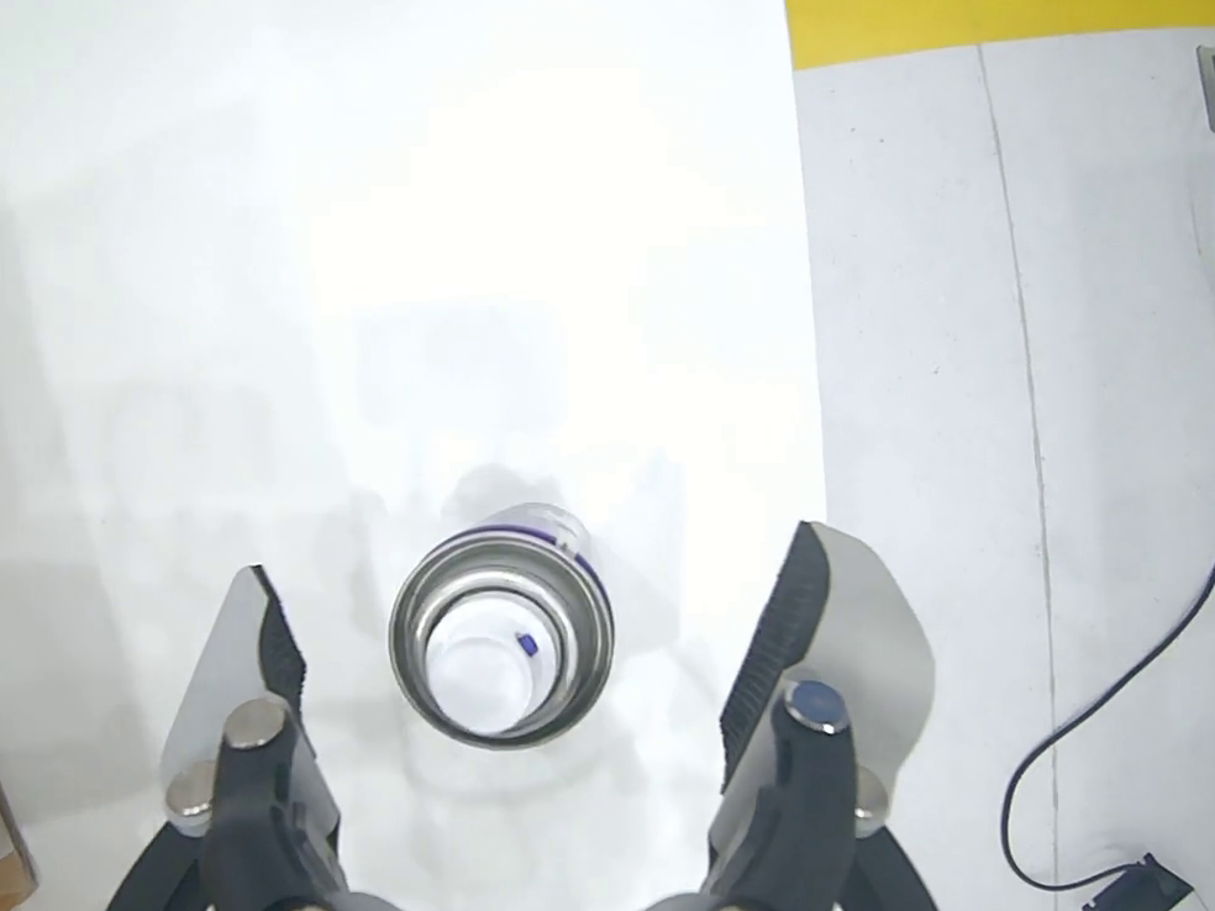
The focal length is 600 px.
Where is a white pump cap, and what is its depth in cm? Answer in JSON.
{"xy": [488, 651], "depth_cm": 9.0}
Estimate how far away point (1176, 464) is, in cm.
69.9
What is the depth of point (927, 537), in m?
0.727
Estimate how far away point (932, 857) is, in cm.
78.1
